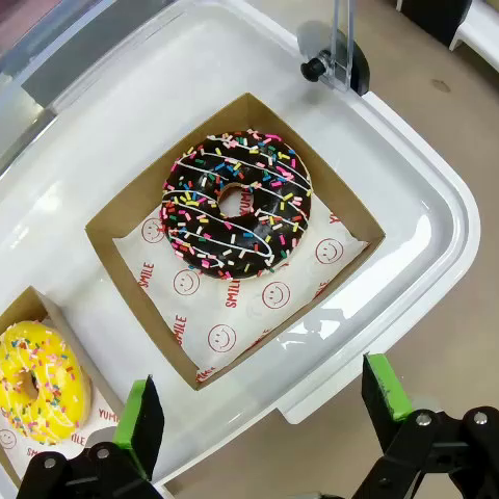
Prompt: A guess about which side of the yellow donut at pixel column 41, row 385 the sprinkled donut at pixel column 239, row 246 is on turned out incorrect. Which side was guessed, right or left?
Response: left

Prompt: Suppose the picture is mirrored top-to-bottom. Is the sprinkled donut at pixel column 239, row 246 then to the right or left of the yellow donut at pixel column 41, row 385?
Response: right

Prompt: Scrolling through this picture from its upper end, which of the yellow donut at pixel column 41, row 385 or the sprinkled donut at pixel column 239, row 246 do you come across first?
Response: the sprinkled donut

